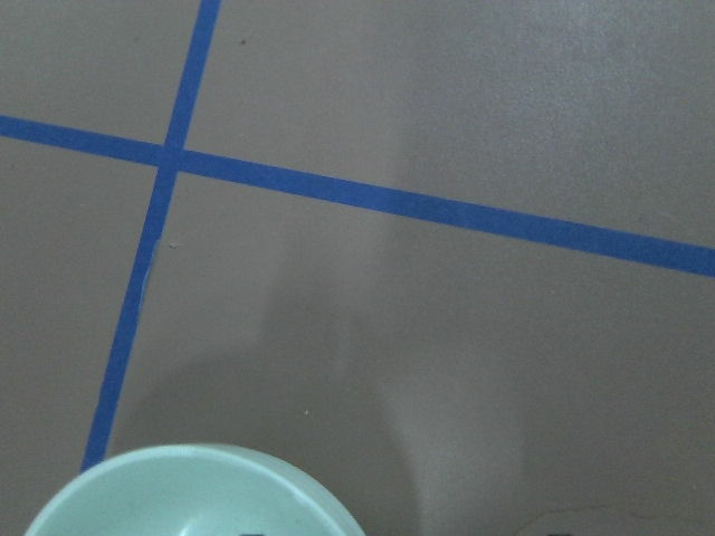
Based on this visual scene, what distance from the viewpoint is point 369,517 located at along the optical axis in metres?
0.199

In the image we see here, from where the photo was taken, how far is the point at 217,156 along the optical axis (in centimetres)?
22.6

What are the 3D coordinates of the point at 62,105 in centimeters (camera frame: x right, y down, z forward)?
(-14.1, -7.7, 24.5)

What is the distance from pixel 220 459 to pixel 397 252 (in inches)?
3.89

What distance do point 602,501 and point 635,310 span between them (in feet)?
0.227

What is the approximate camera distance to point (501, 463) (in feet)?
0.626

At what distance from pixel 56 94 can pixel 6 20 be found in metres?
0.053

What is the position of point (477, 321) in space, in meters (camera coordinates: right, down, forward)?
(0.046, 0.021, 0.197)

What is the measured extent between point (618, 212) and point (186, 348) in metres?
0.181

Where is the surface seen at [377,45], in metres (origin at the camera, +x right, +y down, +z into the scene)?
(0.008, -0.092, 0.214)

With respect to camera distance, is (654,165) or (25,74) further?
(25,74)

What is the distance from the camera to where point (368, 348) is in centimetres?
20.5

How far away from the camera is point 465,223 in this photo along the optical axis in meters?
0.201

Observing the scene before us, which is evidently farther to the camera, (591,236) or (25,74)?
(25,74)

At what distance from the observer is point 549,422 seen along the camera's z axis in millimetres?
189

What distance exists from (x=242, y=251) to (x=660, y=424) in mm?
172

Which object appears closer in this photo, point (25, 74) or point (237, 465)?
point (237, 465)

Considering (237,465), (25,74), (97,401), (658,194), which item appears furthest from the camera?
(25,74)

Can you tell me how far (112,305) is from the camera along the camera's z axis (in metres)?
0.230

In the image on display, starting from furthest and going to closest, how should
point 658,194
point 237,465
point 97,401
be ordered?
point 97,401 → point 658,194 → point 237,465

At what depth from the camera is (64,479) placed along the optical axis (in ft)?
0.748

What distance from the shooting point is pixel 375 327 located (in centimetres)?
20.5

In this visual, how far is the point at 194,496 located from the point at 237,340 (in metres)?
0.062
